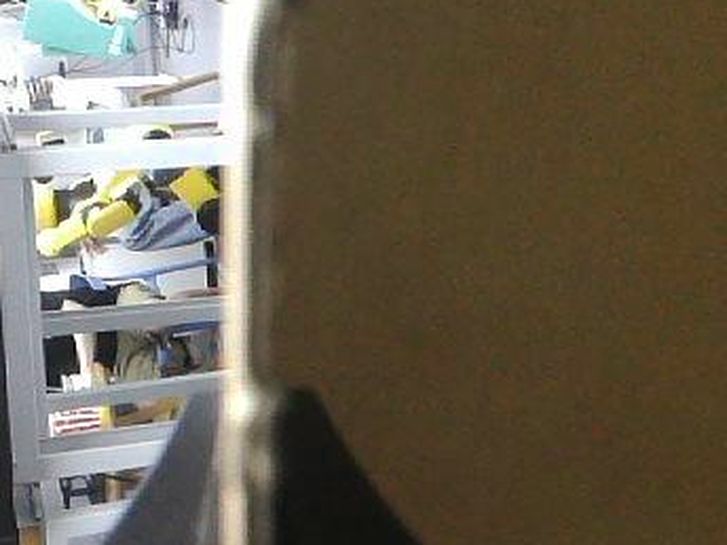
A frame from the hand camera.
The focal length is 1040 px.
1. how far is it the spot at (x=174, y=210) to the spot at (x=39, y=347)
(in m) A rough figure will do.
~1.67 meters
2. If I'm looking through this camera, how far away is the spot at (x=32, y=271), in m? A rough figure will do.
Roughly 1.86 meters.
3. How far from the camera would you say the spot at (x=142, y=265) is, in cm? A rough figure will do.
It's 358 centimeters away.
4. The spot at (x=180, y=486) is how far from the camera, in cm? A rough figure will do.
Roughly 9 centimeters.
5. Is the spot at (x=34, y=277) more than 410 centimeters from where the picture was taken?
no
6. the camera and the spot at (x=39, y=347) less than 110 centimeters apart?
no
